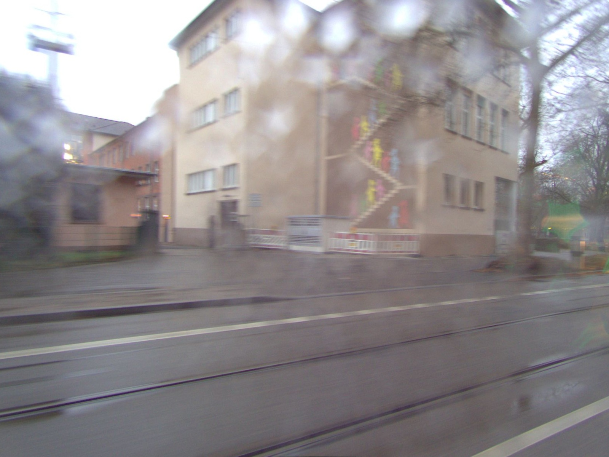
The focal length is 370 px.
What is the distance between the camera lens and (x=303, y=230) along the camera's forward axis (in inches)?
708

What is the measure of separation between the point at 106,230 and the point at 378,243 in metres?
11.9

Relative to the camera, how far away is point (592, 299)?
25.8 feet

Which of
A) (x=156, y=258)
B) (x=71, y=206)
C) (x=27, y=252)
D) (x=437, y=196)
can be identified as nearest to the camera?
(x=27, y=252)

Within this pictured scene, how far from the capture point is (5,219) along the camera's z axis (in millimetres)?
10801

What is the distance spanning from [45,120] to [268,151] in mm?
11711

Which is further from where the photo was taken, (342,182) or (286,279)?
(342,182)

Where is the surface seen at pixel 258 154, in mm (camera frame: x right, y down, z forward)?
(-2504, -3898, 20712)

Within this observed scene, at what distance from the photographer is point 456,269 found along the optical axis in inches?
511

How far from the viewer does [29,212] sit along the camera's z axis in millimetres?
11195

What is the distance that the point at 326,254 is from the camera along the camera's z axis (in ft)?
57.7

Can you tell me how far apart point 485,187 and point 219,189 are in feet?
52.6

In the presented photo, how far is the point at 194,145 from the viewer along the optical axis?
81.4 ft

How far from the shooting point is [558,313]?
649cm

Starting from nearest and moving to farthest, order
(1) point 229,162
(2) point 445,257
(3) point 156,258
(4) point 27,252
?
(4) point 27,252, (3) point 156,258, (2) point 445,257, (1) point 229,162

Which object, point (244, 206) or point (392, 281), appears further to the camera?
point (244, 206)

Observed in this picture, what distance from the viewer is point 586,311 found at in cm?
689

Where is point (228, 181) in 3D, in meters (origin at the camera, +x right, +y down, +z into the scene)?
(-4.39, -2.63, 21.92)

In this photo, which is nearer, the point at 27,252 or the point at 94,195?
the point at 27,252

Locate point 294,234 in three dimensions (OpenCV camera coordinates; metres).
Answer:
(-0.53, 0.32, 19.76)

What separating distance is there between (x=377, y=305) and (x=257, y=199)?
804 centimetres

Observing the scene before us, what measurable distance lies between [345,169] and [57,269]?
15246 millimetres

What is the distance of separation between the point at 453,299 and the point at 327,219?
10.6 meters
